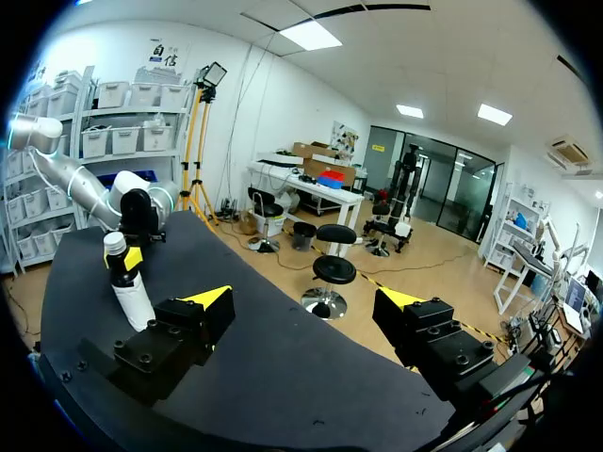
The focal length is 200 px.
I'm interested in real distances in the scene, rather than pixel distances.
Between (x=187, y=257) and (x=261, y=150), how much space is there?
2.659 meters

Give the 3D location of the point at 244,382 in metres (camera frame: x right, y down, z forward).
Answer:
(-0.097, 0.251, 0.224)

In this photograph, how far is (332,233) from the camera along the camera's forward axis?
1.467 m

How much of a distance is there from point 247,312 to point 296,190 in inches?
127.42

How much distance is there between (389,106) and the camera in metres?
3.737

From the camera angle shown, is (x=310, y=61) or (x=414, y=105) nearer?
(x=310, y=61)

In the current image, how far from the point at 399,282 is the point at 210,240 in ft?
6.530

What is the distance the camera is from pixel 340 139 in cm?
431.8

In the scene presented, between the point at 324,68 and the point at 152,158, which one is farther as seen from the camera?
the point at 324,68

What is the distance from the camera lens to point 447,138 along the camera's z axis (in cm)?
391.5

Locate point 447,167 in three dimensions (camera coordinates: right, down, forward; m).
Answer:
(3.686, -1.446, 4.104)

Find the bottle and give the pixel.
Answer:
(132, 300)

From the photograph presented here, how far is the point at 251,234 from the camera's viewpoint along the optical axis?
240.8cm

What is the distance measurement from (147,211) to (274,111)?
296.6 centimetres

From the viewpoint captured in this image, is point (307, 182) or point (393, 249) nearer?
point (307, 182)

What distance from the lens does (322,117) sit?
11.750ft

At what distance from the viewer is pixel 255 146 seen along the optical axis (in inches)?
108.17

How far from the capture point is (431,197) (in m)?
4.551
